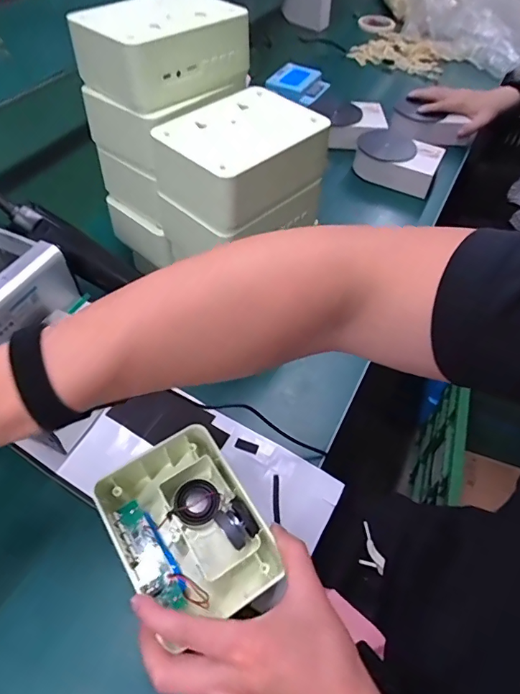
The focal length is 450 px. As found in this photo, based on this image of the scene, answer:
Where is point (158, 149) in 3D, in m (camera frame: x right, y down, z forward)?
(-0.089, -0.173, 0.394)

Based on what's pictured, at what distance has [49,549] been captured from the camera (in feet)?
1.272

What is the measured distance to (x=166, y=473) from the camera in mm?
413

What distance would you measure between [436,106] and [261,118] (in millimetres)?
537

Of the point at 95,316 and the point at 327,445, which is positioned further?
the point at 327,445

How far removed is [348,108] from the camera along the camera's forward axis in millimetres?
819

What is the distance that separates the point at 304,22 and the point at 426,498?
1.211 meters

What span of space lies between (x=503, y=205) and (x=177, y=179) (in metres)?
0.766

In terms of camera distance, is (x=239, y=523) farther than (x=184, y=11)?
No

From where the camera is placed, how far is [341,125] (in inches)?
31.78

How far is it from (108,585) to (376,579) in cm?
26.9

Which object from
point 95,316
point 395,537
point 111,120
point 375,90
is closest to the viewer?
point 95,316

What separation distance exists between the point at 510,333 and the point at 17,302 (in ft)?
1.211

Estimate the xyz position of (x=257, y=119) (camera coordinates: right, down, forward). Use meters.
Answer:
(-0.002, -0.210, 0.415)

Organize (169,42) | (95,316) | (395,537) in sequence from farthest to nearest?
1. (395,537)
2. (169,42)
3. (95,316)

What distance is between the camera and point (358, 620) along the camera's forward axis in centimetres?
42.4

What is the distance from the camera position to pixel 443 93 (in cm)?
80.9

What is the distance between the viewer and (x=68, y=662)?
345 mm

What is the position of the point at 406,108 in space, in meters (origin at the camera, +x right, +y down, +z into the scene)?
(0.262, -0.424, 0.802)

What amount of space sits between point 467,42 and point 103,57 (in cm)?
102.4

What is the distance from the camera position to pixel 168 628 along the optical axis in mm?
293

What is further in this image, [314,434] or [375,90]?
[375,90]

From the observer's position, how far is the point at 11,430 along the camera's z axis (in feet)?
0.888
